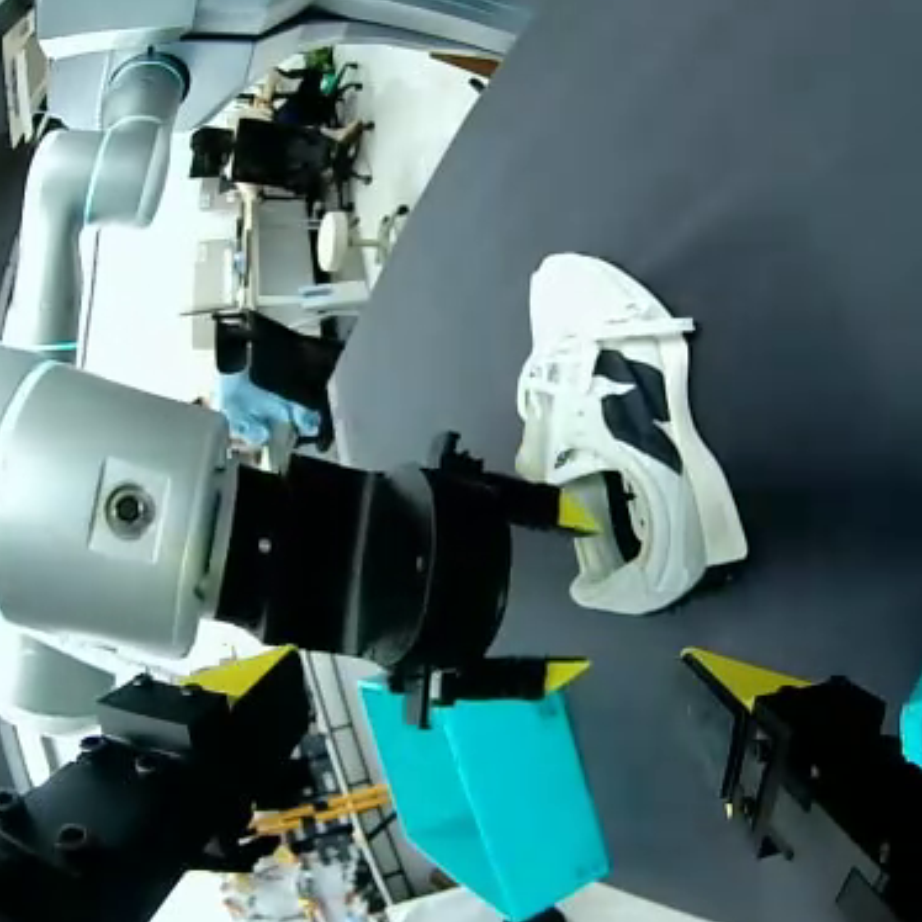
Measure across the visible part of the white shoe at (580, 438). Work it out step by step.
Real span ≈ 12.6 cm
Edge pixels: (519, 454), (689, 412)
Apparent span = √((689 - 519)² + (454 - 412)²) = 175 px
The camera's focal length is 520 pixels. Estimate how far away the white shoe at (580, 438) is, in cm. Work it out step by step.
Depth = focal length · real span / apparent span = 520 · 12.6 / 175 = 37.4 cm
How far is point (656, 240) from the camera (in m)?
0.368
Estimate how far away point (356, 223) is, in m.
3.331
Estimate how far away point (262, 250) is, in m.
3.713
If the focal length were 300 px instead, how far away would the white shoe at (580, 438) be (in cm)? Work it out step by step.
Depth = focal length · real span / apparent span = 300 · 12.6 / 175 = 21.6 cm
